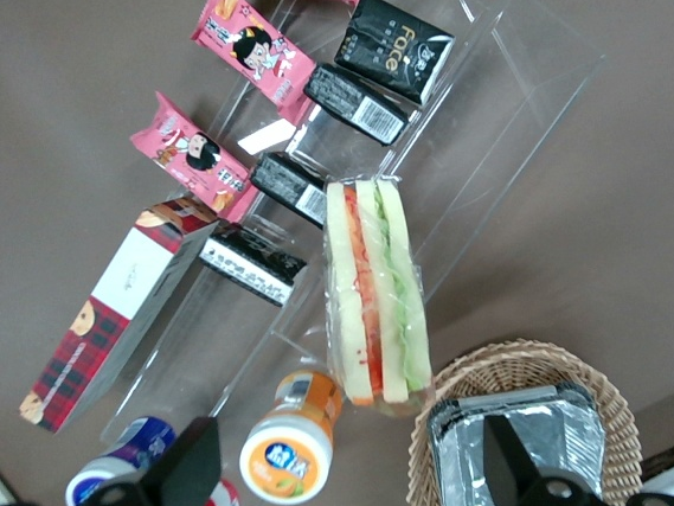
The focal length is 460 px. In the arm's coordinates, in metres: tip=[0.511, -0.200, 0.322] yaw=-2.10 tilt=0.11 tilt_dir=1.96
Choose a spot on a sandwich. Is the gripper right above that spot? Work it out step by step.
Sandwich: at (377, 321)
Spot straight below the gripper: (379, 321)
Error right in the picture ≈ -0.001 m
Error up in the picture ≈ -0.001 m
Picture right, in the arm's axes = (cos(yaw), sin(yaw)) = (cos(-2.10), sin(-2.10)) = (-0.505, -0.863)
Picture up, in the arm's axes = (-sin(yaw), cos(yaw)) = (0.863, -0.505)
Move = error right * picture right + error up * picture up = -0.001 * (-0.505, -0.863) + (-0.001) * (0.863, -0.505) = (0.000, 0.001) m
Goal = tip + move = (0.511, -0.200) + (0.000, 0.001) = (0.511, -0.199) m
Length of the move = sqrt(0.000^2 + 0.001^2) = 0.001 m
Lined up (within 0.02 m)? 0.001 < 0.02, so yes
